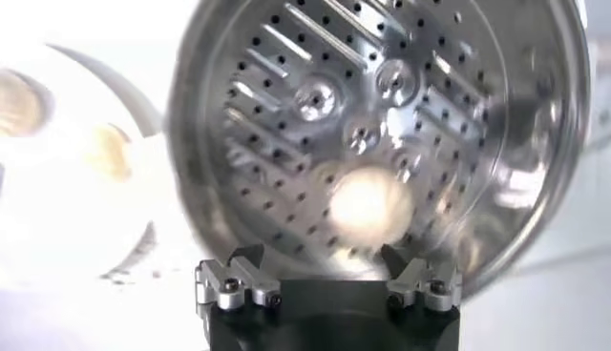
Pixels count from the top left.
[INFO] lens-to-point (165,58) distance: 39.7 centimeters.
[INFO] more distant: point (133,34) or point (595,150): Point (595,150).
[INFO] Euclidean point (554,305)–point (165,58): 60.8 centimeters.
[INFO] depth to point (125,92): 40.0 centimeters.
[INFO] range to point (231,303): 13.9 centimeters.
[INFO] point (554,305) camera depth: 41.7 centimeters.
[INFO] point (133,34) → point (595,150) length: 72.9 centimeters.
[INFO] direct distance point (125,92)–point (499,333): 57.7 centimeters.
